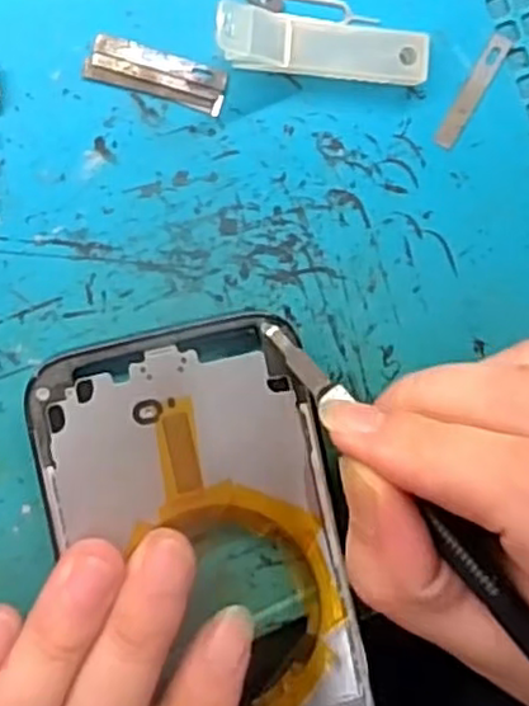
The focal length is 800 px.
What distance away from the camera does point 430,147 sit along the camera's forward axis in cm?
21.7

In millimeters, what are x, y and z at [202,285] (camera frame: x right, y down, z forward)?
(-17, -18, 211)

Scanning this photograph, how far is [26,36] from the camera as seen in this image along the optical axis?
190 mm

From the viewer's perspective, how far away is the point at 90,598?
0.201 m

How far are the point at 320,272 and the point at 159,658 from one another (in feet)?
0.331

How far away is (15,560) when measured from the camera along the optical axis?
0.213m

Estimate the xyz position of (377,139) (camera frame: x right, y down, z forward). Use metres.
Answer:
(0.031, -0.058, 0.214)

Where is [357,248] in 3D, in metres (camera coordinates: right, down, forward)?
(0.025, -0.029, 0.217)

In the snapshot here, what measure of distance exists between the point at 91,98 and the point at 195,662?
0.464 feet

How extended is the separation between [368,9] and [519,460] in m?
0.121

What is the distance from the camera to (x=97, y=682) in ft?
0.655

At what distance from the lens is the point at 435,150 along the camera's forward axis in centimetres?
21.7

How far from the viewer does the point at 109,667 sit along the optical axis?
20.0cm

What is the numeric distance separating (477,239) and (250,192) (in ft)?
0.213

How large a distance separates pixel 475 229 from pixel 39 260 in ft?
0.388

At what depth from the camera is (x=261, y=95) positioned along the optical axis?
0.205 metres

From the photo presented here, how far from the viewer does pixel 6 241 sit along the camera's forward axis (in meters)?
0.199

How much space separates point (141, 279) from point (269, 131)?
0.171 feet
